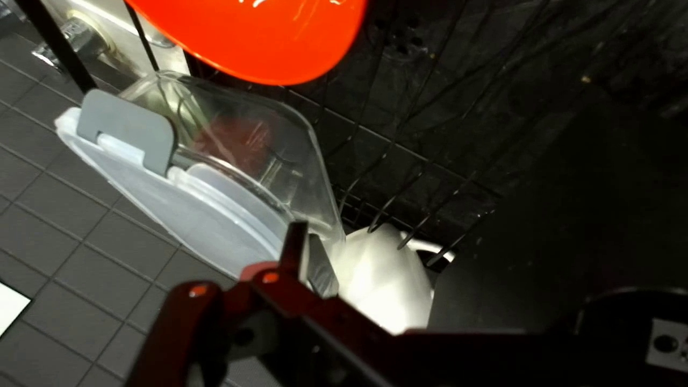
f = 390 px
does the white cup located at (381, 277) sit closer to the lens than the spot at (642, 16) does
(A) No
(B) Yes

A

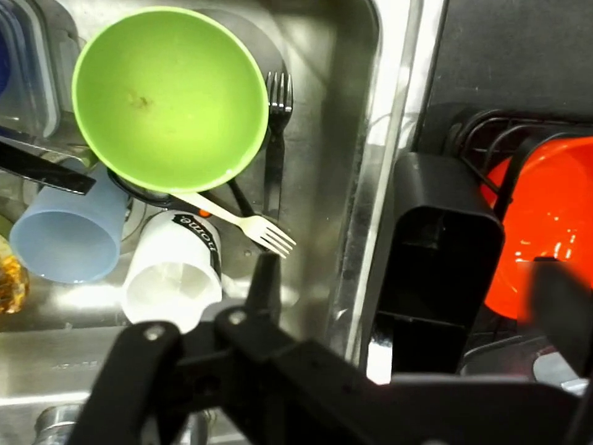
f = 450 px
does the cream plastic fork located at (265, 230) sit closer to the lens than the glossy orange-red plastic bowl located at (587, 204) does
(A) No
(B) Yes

A

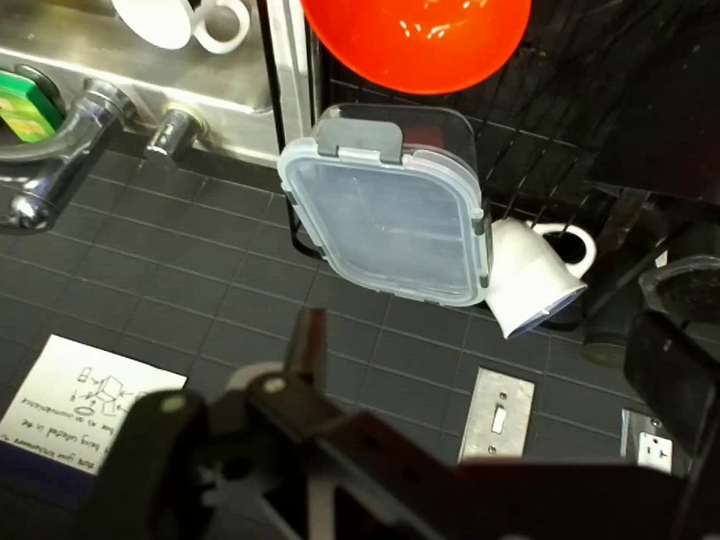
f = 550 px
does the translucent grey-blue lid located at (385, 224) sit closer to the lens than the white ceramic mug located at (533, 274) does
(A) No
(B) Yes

B

